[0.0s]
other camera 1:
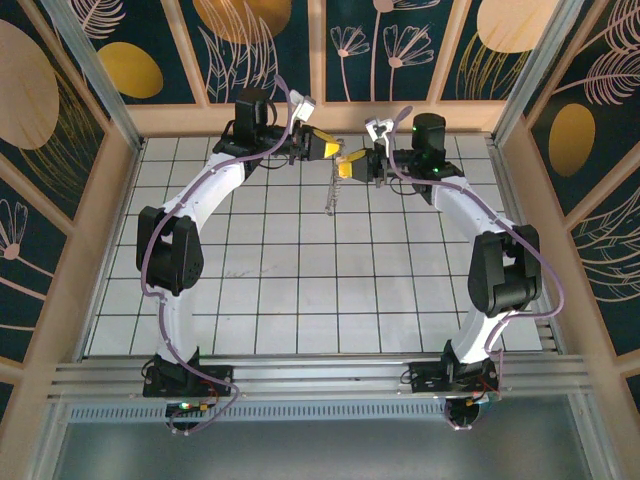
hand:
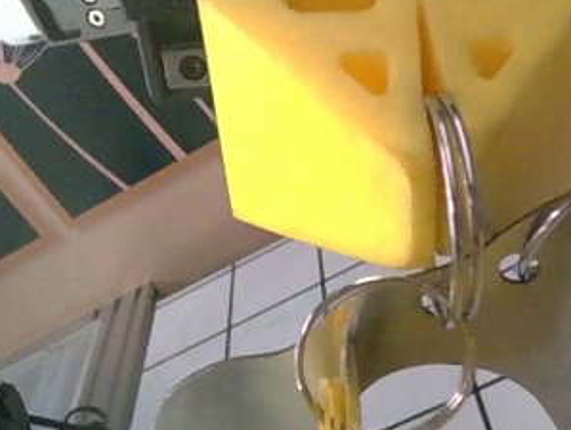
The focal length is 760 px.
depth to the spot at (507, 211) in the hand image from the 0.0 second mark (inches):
3.1
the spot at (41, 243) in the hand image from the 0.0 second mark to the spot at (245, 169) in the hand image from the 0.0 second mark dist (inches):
31.5
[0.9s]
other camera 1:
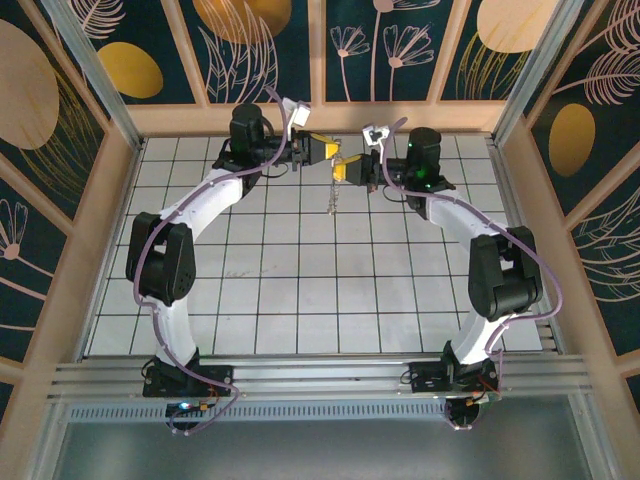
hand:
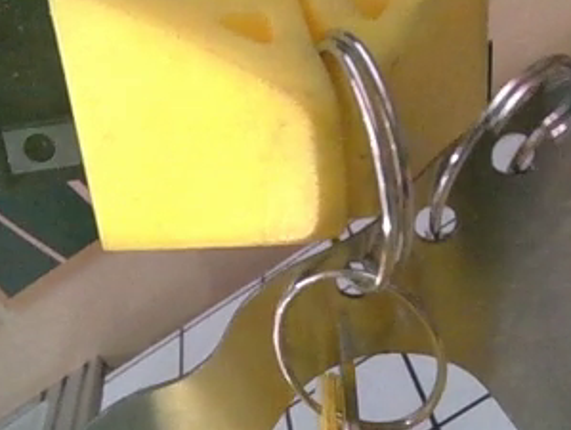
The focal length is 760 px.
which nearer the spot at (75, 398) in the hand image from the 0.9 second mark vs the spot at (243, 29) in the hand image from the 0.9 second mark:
spot at (243, 29) in the hand image from the 0.9 second mark
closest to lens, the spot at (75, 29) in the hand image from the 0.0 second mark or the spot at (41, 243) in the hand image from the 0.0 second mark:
spot at (75, 29) in the hand image from the 0.0 second mark
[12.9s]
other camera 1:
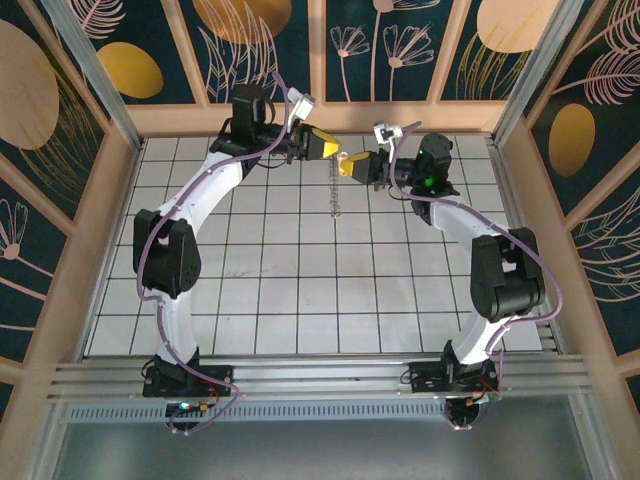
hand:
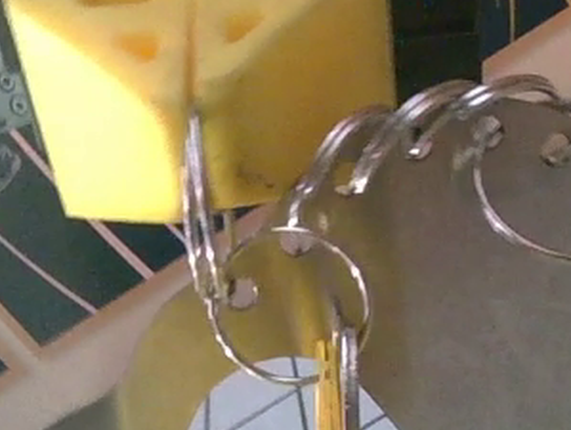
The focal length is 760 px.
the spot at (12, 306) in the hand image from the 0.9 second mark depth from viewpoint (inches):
31.9
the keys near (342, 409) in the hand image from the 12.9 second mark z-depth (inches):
3.1
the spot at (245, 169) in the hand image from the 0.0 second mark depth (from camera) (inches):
3.7
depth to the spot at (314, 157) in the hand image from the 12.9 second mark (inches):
3.7
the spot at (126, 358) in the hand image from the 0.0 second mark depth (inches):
30.0
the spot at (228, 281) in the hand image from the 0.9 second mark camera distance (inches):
32.6
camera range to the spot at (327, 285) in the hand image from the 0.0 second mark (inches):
26.5
